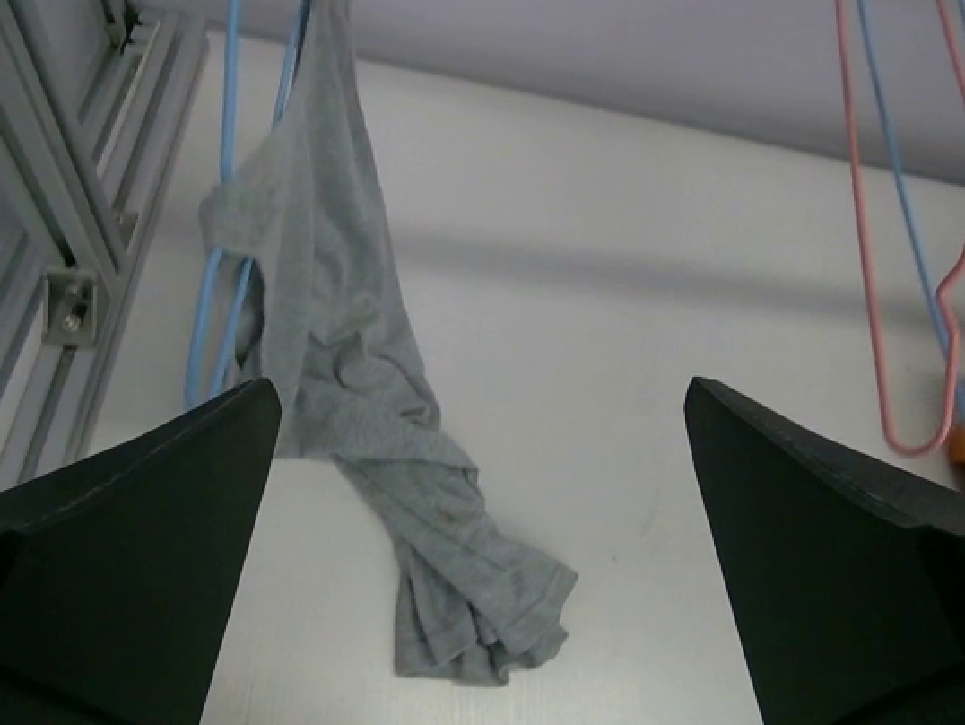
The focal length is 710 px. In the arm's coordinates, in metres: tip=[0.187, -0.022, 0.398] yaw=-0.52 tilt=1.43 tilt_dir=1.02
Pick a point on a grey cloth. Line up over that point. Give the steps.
Grey cloth: pixel (481, 596)
Spot straight below the gripper: (371, 626)
Error right in the image ≈ 0.071 m
Error up in the image ≈ 0.017 m
Image right, in the arm's axes = (cos(yaw), sin(yaw)) = (cos(-0.52), sin(-0.52)) = (0.868, -0.497)
Image up, in the arm's axes = (-sin(yaw), cos(yaw)) = (0.497, 0.868)
Move = error right × image right + error up × image up = 0.071 × (0.868, -0.497) + 0.017 × (0.497, 0.868) = (0.070, -0.021) m
Goal = tip + move = (0.187, -0.022) + (0.070, -0.021) = (0.257, -0.043) m
Distance to move = √(0.070² + (-0.021)²) = 0.073 m
Lined up already (within 0.02 m)? 0.073 ≥ 0.02, so no
